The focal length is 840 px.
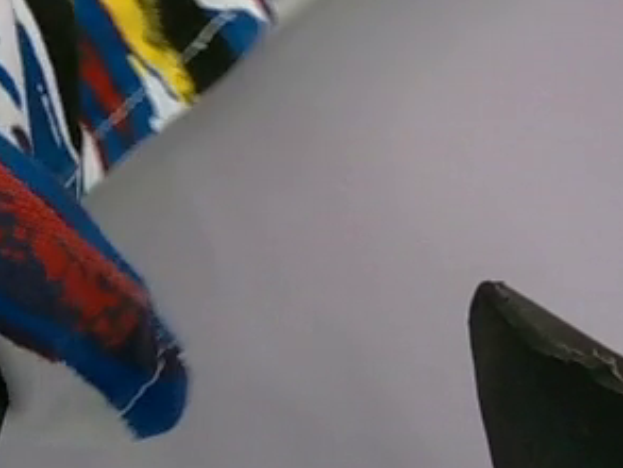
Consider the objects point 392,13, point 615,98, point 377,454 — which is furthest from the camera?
point 392,13

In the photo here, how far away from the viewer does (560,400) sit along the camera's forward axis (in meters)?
0.11

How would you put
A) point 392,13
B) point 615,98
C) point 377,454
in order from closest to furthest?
point 377,454
point 615,98
point 392,13

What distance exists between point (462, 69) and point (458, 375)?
0.11 meters

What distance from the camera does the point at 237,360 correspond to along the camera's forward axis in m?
0.24

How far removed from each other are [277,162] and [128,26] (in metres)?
0.07

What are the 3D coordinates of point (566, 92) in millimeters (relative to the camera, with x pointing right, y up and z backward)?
(80, 44, -263)

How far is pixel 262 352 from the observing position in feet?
0.78

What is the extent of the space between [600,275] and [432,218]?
2.01 inches

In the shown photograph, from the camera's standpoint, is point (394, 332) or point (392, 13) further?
point (392, 13)

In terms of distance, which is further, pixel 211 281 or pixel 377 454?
pixel 211 281

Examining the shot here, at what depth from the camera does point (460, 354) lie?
22.0 centimetres

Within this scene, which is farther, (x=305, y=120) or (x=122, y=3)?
(x=305, y=120)

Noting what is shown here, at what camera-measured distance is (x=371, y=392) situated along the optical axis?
221 millimetres

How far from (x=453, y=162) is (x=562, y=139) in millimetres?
33

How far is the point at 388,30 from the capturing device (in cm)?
30.0

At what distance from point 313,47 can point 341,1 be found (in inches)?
0.79

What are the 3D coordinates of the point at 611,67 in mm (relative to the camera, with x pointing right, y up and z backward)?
(94, 53, -264)

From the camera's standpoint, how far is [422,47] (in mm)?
291

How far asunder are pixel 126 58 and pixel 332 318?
0.10 metres

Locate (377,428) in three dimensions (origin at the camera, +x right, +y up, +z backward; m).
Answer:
(0.017, -0.050, -0.215)

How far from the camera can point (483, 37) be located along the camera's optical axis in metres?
0.29

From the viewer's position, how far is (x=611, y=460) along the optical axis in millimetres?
90
